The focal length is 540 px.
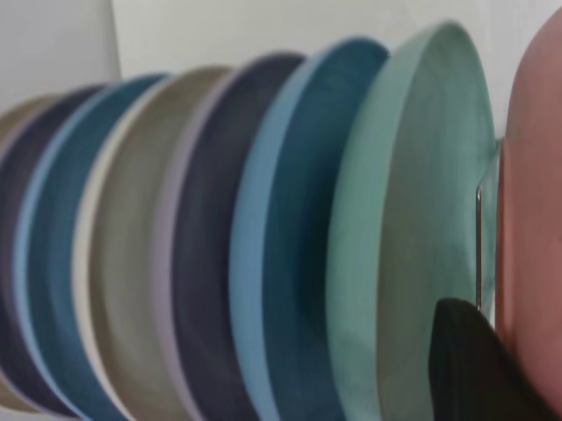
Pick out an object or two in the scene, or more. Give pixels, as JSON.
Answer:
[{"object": "pink plate", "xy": [535, 220]}, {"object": "rack wire", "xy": [480, 255]}, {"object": "green plate", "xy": [413, 220]}]

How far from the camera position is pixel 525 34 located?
0.305 metres

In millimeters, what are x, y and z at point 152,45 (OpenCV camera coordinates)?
(-104, -133, 419)

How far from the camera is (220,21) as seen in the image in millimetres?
390

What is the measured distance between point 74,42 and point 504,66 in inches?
13.26

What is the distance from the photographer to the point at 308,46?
364mm

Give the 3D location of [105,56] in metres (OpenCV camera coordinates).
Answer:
(-0.147, -0.130, 0.440)

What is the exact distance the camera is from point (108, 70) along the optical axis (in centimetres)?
44.1

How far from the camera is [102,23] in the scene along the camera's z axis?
0.435 m

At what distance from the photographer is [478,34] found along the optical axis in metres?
0.316

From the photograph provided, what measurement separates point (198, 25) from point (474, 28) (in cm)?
19.6

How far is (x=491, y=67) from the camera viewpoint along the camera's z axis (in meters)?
0.315

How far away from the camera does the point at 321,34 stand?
1.176ft
